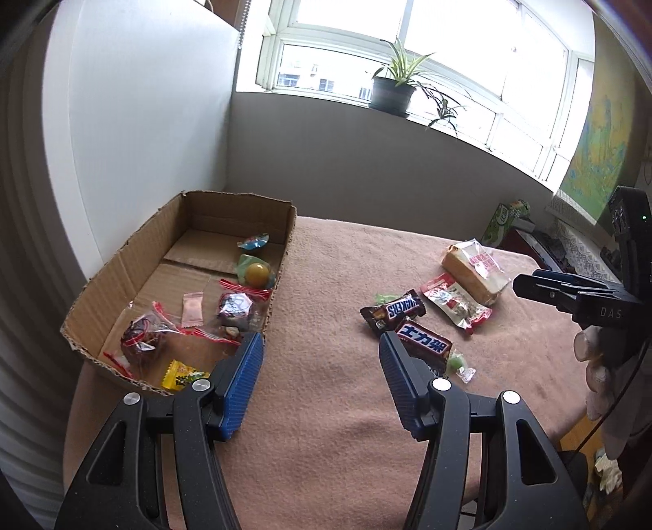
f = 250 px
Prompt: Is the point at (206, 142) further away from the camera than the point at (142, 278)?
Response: yep

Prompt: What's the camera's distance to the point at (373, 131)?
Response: 27.9 inches from the camera.

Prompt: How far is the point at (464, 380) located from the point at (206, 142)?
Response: Around 26.4 inches.

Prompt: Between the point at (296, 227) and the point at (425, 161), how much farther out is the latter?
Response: Around 15.4 inches deeper.

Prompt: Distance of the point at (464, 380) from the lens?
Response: The camera is 8.7 inches from the point at (464, 380).

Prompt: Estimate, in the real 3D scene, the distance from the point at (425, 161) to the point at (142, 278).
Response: About 34.9 inches apart.

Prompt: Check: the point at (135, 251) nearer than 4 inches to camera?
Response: nope

